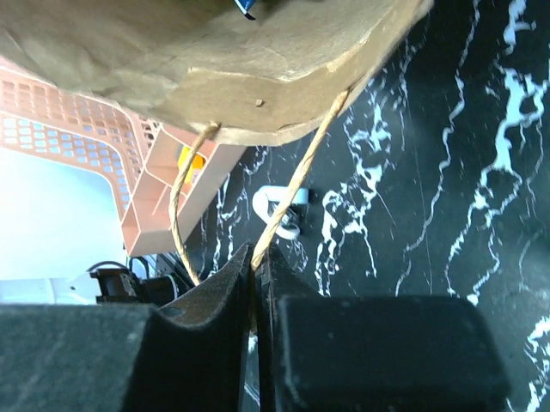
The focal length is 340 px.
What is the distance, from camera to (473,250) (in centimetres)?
23.3

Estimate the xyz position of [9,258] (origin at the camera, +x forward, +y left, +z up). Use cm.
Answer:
(70.3, 56.1, -10.4)

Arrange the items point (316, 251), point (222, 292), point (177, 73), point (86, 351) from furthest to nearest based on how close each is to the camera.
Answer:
point (316, 251)
point (177, 73)
point (222, 292)
point (86, 351)

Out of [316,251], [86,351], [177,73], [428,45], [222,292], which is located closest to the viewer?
[86,351]

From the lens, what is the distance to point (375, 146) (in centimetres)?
29.1

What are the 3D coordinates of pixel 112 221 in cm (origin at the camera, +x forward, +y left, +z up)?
(80.6, 39.2, -2.8)

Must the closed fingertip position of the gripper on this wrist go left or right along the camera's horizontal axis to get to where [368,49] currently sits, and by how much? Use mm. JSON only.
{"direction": "right", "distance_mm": 44}

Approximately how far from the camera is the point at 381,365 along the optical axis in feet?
0.10

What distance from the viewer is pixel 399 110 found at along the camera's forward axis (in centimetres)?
27.3

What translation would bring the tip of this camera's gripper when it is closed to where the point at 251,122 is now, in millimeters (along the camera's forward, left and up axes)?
(14, 4, 59)

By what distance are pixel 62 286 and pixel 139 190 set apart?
0.559ft

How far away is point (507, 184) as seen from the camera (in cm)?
21.7

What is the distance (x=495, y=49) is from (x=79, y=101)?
2.006ft

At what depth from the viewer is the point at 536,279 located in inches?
8.12

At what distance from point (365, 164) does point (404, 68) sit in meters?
0.08

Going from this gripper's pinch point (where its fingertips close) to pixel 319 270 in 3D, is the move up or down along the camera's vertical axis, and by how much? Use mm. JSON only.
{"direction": "down", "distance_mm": 46}

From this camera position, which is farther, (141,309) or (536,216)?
(536,216)

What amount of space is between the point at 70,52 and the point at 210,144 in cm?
26.3

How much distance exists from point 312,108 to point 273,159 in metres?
0.24

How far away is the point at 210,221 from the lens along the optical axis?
51.6 centimetres

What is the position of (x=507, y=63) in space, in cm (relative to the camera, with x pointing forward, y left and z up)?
(21.5, -14.9, 9.4)

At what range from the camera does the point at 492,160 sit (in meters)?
0.22

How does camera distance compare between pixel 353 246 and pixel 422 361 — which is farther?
pixel 353 246

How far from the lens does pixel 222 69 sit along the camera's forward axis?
0.570 ft

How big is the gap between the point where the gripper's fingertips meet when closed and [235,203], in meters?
0.32

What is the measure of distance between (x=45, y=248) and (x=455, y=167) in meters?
0.82

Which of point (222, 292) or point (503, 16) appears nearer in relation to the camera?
point (222, 292)
